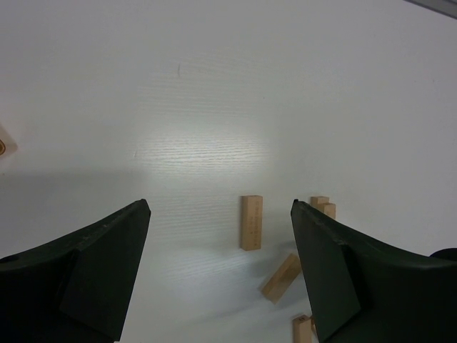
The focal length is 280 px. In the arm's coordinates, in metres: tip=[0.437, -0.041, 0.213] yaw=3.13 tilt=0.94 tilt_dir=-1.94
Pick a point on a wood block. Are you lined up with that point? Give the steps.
Wood block: at (253, 203)
Spot straight below the gripper: (150, 186)
Offset right in the picture ≈ 0.134 m
Offset up in the picture ≈ -0.026 m
Picture right, in the arm's axes = (cos(yaw), sin(yaw)) = (cos(3.13), sin(3.13)) = (-1.000, 0.012)
Picture up, in the arm's axes = (-sin(yaw), cos(yaw)) = (-0.012, -1.000)
Move = offset right * picture right + offset up * picture up = 0.134 * (-1.000, 0.012) + (-0.026) * (-0.012, -1.000) = (-0.134, 0.028) m
New position = tip + move = (0.437, -0.041) + (-0.134, 0.028) = (0.303, -0.013) m
Length of the move = sqrt((-0.134)^2 + 0.028^2) = 0.137 m
Lined up (within 0.02 m)? 0.137 >= 0.02, so no
